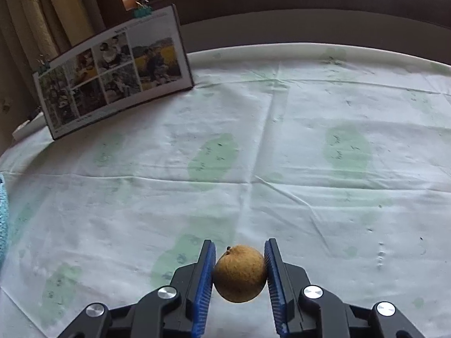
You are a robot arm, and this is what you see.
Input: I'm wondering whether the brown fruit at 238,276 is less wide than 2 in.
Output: yes
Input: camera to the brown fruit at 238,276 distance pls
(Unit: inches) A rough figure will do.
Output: Approximately 4 in.
